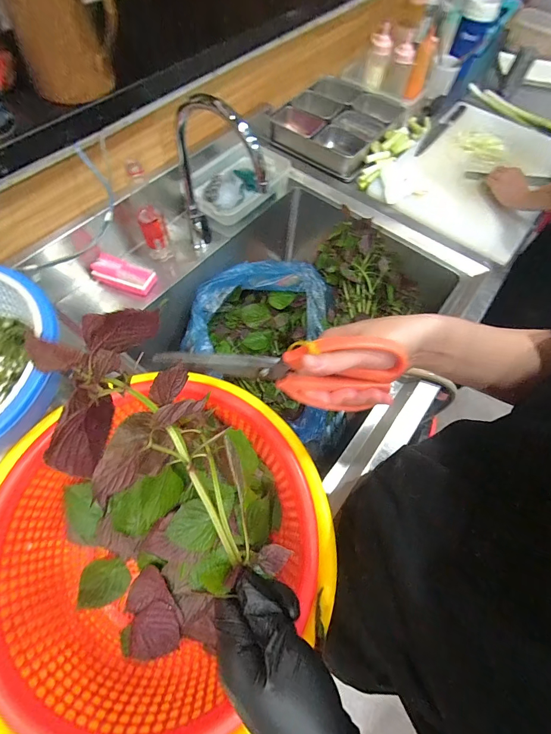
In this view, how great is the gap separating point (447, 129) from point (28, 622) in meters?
1.447

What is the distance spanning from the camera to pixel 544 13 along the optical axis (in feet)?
4.201

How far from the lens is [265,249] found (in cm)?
116.3

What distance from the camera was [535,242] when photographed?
878 mm

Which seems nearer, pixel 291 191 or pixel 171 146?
pixel 171 146

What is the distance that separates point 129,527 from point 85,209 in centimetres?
60.5

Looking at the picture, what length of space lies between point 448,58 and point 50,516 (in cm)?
158.6

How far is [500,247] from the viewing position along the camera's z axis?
0.837m

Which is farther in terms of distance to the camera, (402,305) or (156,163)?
(402,305)

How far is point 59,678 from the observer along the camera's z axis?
1.233ft

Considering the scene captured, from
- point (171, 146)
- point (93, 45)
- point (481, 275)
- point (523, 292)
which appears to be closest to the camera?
point (93, 45)

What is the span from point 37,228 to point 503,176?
3.520ft

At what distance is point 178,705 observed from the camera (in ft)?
1.223

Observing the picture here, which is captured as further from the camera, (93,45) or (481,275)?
(481,275)

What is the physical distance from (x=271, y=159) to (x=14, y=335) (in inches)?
28.49

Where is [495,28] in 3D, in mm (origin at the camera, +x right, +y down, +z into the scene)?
(769, -1185, 1178)

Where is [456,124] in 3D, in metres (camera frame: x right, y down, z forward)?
(0.554, -0.744, 1.034)

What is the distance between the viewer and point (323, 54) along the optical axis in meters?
1.039

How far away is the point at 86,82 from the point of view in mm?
524

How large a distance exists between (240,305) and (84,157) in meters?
0.482

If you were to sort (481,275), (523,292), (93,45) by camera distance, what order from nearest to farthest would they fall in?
(93,45), (481,275), (523,292)

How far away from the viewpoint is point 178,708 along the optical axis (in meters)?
0.369

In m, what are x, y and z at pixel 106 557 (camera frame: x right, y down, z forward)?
(-0.244, 0.275, 0.487)
